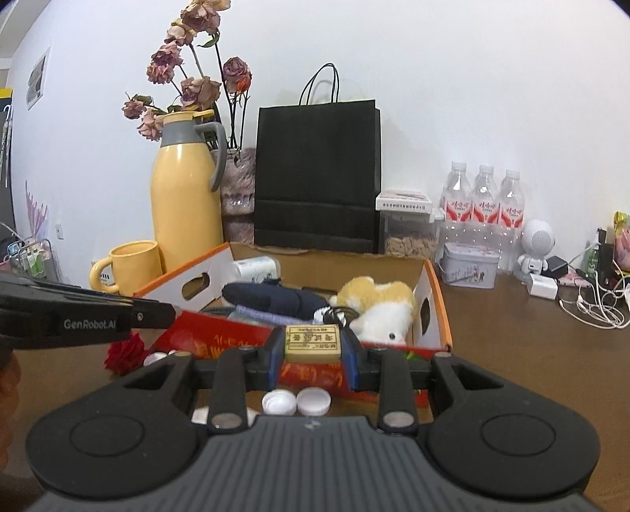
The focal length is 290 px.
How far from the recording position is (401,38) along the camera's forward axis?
49.6 cm

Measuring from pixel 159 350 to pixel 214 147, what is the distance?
0.410 m

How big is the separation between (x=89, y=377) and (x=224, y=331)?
185mm

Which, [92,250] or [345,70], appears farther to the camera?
[92,250]

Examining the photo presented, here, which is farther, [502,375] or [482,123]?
[482,123]

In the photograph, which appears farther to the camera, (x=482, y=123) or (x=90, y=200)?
(x=90, y=200)

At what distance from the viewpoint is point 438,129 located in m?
0.545

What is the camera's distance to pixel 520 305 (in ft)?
1.365

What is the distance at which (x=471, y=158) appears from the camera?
0.541 metres

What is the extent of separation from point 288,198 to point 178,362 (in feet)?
1.729

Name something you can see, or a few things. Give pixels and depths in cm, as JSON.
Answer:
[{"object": "small tan printed block", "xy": [312, 342], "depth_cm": 13.0}, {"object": "red cardboard box", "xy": [437, 299], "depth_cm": 29.2}]

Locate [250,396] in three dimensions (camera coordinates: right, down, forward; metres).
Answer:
(-0.060, 0.125, 0.253)

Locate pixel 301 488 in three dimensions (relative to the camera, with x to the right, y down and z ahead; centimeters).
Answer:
(-0.2, 3.7, 3.8)

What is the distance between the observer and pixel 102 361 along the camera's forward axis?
27.4 cm

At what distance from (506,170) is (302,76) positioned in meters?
0.511

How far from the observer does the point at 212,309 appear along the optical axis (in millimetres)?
381

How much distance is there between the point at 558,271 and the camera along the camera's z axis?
484mm

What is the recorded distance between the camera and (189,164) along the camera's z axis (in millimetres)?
470
